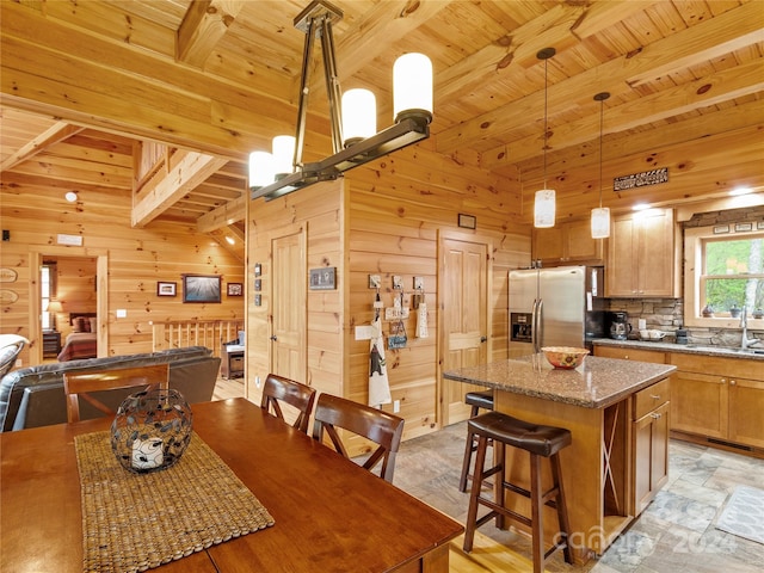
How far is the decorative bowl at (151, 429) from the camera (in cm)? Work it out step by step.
Edges: (147, 387), (147, 473)
Real size ≈ 29.0 cm
Size in the image = 473 - 387 = 86 px
Focal length ≈ 400 px
Depth = focal length · real size / size in the image = 400 · 29.0 / 86 = 134.9 cm
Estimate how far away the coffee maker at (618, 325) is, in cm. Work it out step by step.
Edges: (619, 311), (619, 339)
Real size ≈ 31.8 cm
Size in the image = 339 - 311 = 28 px
Depth = focal length · real size / size in the image = 400 · 31.8 / 28 = 454.3 cm
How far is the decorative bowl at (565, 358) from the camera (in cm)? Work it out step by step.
Edges: (541, 349), (589, 352)
Real size ≈ 31.2 cm
Size in the image = √((589 - 541)² + (352 - 349)²) = 48 px
Depth = focal length · real size / size in the image = 400 · 31.2 / 48 = 260.0 cm
